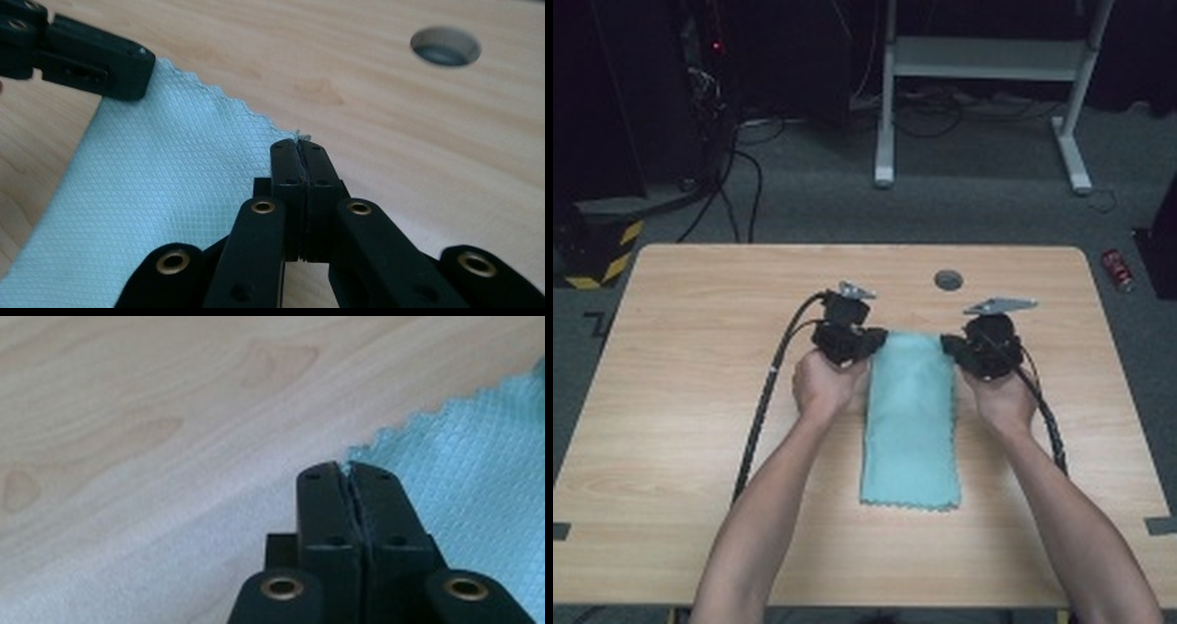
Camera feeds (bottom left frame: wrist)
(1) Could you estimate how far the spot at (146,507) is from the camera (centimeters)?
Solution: 17.2
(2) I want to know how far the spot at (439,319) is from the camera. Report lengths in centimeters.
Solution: 23.9
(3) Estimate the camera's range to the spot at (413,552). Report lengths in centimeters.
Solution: 7.7
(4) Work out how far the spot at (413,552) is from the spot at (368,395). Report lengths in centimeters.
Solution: 14.0
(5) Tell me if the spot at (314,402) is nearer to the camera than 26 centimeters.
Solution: Yes
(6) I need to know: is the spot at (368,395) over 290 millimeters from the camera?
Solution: No
